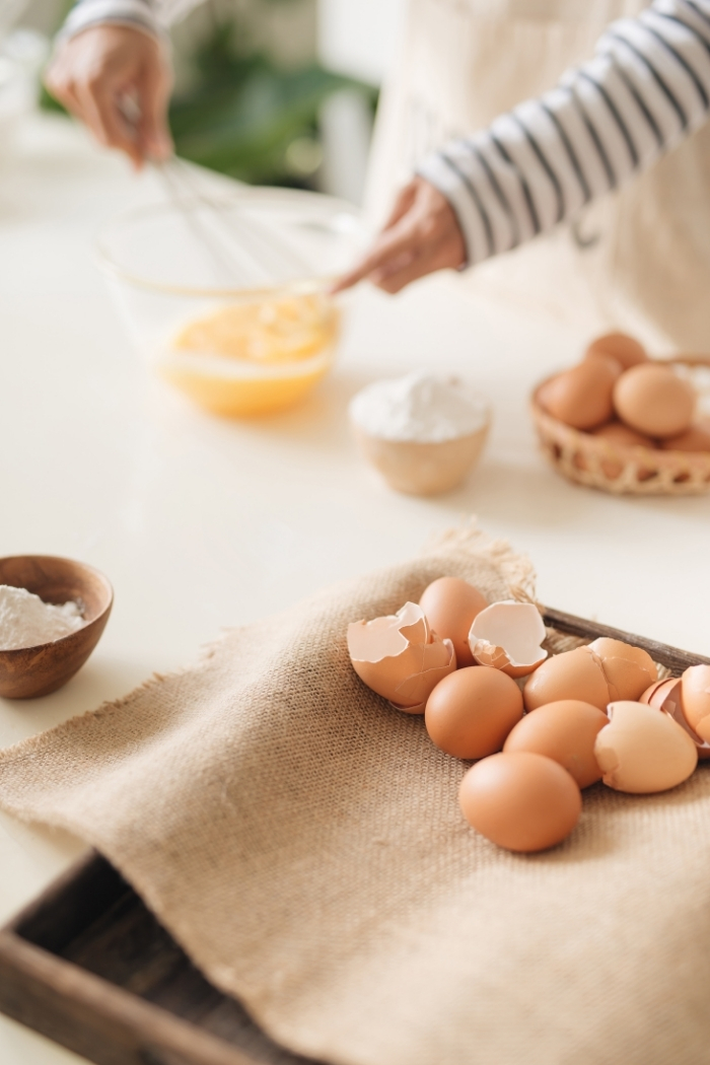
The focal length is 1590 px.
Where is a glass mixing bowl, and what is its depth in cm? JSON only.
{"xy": [234, 291], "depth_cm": 109.8}
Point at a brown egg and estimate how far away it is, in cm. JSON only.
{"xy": [520, 801], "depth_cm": 77.1}
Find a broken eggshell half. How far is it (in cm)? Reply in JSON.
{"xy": [401, 657], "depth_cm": 83.7}
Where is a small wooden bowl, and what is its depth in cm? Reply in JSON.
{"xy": [423, 460], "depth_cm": 104.0}
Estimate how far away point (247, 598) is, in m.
0.972
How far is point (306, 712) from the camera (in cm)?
83.2
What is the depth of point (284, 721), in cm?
82.4
